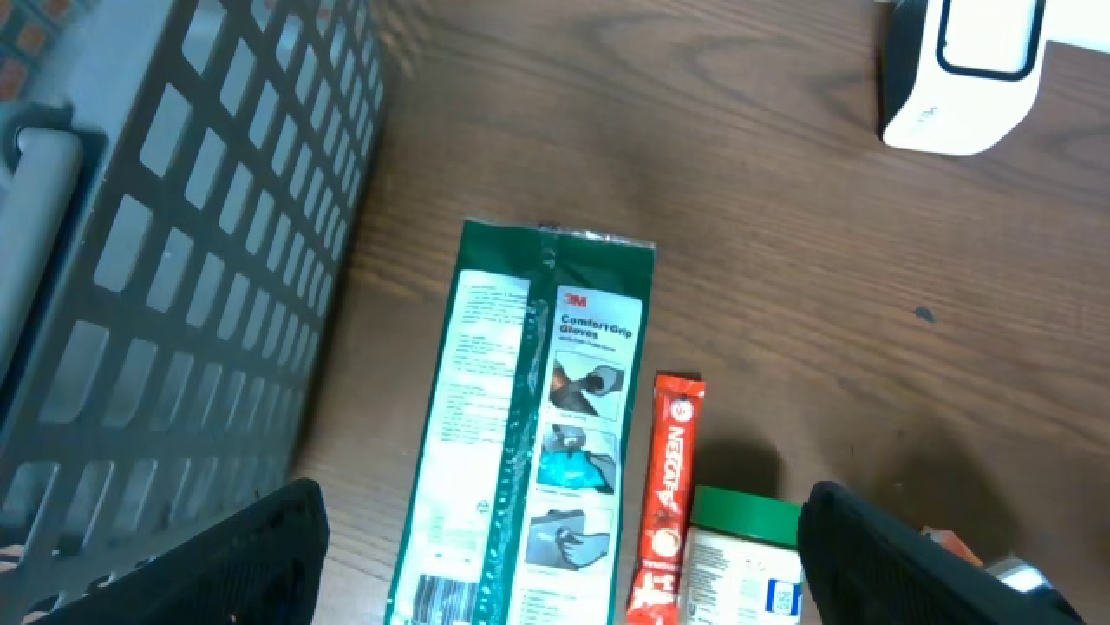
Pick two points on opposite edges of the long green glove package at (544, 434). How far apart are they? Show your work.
Actual span ≈ 12.9 cm
Edge pixels: (427, 421), (625, 444)
Span in the image = √((625 - 427)² + (444 - 421)²) = 199 px
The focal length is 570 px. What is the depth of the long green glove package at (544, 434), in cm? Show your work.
Depth = focal length · actual span / span in the image = 570 · 12.9 / 199 = 36.9 cm
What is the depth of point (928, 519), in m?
0.375
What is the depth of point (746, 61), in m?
0.460
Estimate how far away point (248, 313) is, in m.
0.235
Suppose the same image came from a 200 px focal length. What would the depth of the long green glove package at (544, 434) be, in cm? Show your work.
Depth = focal length · actual span / span in the image = 200 · 12.9 / 199 = 13.0 cm
